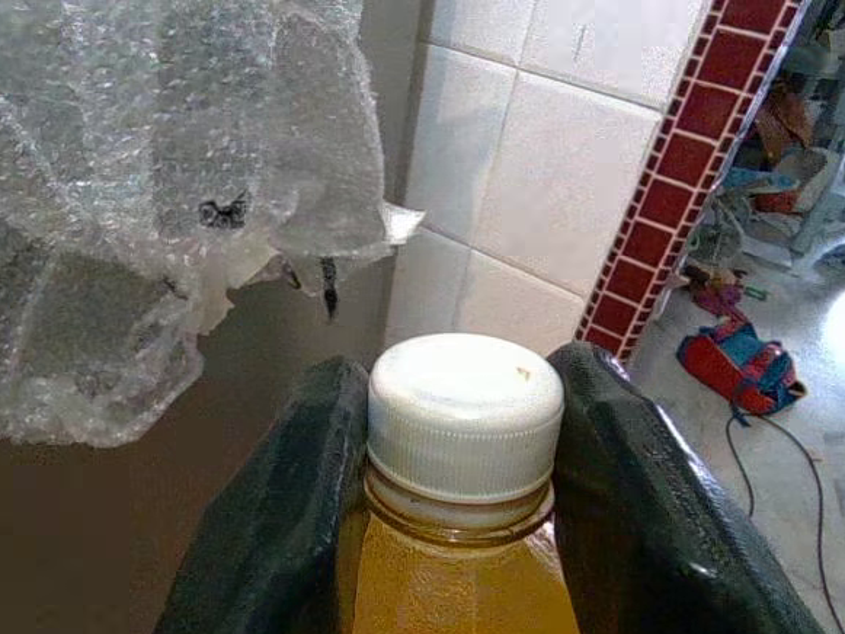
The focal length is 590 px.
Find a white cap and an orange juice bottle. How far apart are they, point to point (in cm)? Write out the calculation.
White cap: pixel (464, 406), depth: about 7.5 cm
Orange juice bottle: pixel (464, 614), depth: about 8.5 cm
Offset in the image plane: about 3.1 cm
Depth offset = 8.5 - 7.5 = 1.0 cm
Distance = sqrt(offset in the image plane^2 + depth offset^2) = sqrt(3.1^2 + 1.0^2) = 3.3 cm
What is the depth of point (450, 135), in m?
0.77
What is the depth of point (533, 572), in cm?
8.3
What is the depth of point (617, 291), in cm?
72.0
